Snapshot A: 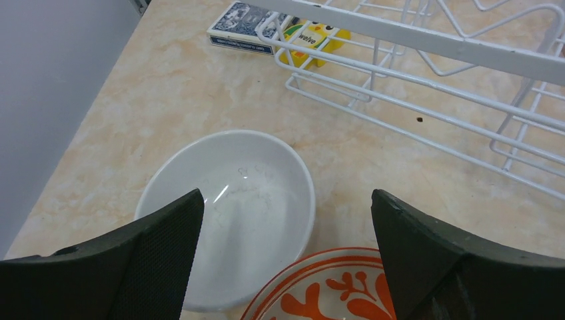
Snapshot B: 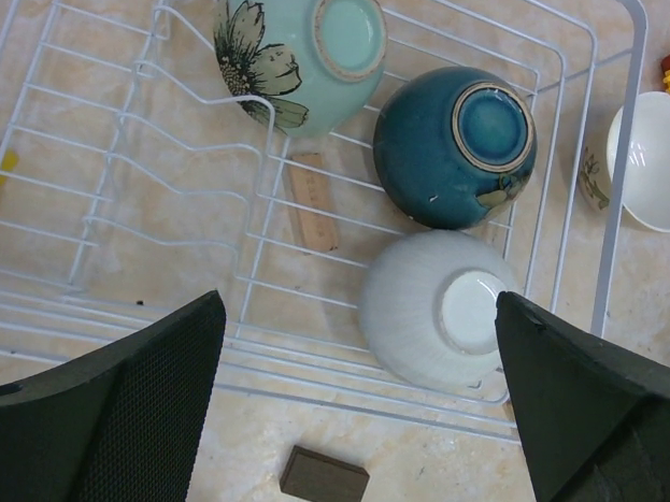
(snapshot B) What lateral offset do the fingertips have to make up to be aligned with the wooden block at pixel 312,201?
Roughly 3.7cm left.

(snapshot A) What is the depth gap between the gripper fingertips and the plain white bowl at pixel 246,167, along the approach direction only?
5.0cm or so.

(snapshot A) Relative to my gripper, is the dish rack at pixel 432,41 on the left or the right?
Confirmed: right.

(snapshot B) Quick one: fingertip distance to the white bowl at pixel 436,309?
Estimated at 14.6cm.

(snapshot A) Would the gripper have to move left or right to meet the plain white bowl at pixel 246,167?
Left, judging by the image.

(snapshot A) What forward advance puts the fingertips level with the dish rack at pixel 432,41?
3.5cm more.

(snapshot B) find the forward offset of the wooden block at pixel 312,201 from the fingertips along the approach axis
Still 16.9cm.

